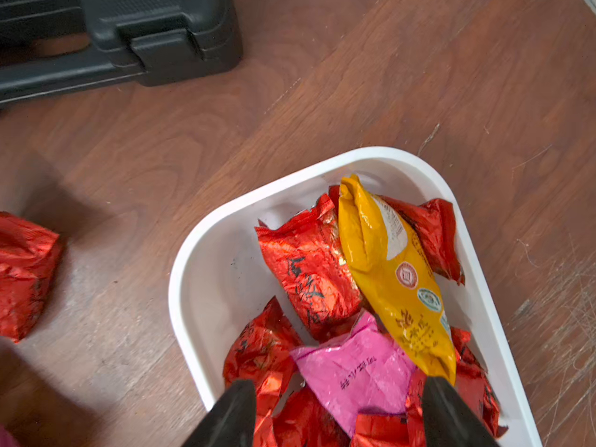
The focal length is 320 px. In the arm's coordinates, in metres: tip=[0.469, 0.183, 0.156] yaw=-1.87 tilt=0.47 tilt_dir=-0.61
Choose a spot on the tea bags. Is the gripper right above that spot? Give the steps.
Tea bags: at (310, 264)
Going straight down, the gripper lands at: (317, 302)
Gap right in the image ≈ -0.004 m
Gap up in the image ≈ 0.023 m
Image right, in the arm's axes = (cos(yaw), sin(yaw)) = (cos(-1.87), sin(-1.87)) = (-0.295, -0.956)
Image up, in the arm's axes = (-sin(yaw), cos(yaw)) = (0.956, -0.295)
Move = gap right × image right + gap up × image up = -0.004 × (-0.295, -0.956) + 0.023 × (0.956, -0.295) = (0.023, -0.003) m
Target = tip + move = (0.469, 0.183) + (0.023, -0.003) = (0.492, 0.180) m
Length of the move = √(0.023² + (-0.003)²) = 0.023 m
Lined up (within 0.02 m)? 0.023 ≥ 0.02, so no
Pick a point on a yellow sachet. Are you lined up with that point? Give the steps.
Yellow sachet: at (397, 278)
Going straight down, the gripper lands at: (317, 302)
Gap right in the image ≈ 0.041 m
Gap up in the image ≈ 0.019 m
Image right, in the arm's axes = (cos(yaw), sin(yaw)) = (cos(-1.87), sin(-1.87)) = (-0.295, -0.956)
Image up, in the arm's axes = (-sin(yaw), cos(yaw)) = (0.956, -0.295)
Move = gap right × image right + gap up × image up = 0.041 × (-0.295, -0.956) + 0.019 × (0.956, -0.295) = (0.006, -0.045) m
Target = tip + move = (0.469, 0.183) + (0.006, -0.045) = (0.475, 0.138) m
Length of the move = √(0.006² + (-0.045)²) = 0.045 m
Lined up (within 0.02 m)? 0.045 ≥ 0.02, so no
